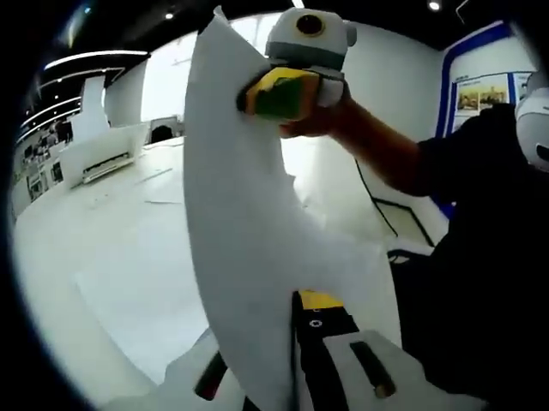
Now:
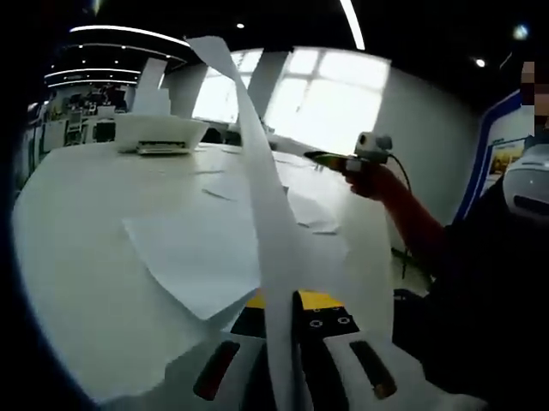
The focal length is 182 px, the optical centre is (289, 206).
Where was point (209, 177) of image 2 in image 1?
[155, 182]
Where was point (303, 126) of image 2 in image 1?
hidden
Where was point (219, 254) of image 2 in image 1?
[168, 284]
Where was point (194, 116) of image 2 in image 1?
[142, 118]
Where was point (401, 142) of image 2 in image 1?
[358, 90]
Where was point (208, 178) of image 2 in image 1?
[153, 184]
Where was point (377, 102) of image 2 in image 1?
hidden
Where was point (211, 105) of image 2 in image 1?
[157, 102]
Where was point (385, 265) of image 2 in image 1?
[373, 231]
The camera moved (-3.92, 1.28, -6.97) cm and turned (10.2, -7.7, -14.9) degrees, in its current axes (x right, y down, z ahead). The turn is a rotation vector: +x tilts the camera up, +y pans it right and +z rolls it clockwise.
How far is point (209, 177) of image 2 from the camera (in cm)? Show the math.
Same point in image 1: (155, 182)
Lens distortion: too large to triangulate
Estimated depth ≈ 48.9 cm
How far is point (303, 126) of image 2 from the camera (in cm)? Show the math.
Same point in image 1: hidden, so can't triangulate
Estimated depth ≈ 259.3 cm
